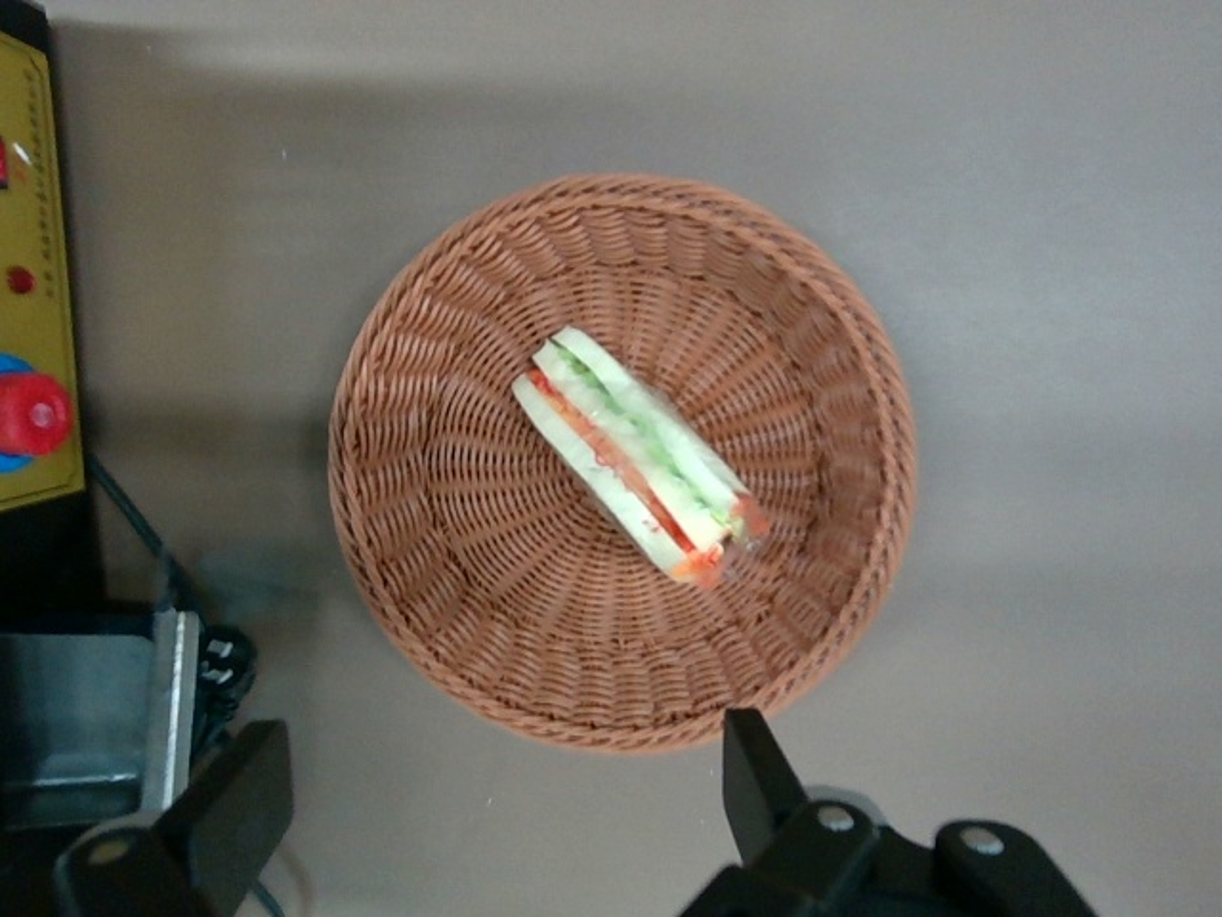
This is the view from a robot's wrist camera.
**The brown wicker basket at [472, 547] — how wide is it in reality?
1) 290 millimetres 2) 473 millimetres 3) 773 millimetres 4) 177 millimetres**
1

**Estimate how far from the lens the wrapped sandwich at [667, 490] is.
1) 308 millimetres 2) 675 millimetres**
1

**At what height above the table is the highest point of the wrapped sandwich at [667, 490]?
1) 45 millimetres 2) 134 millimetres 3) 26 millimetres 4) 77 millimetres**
2

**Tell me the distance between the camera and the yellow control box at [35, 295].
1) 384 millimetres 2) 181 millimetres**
1

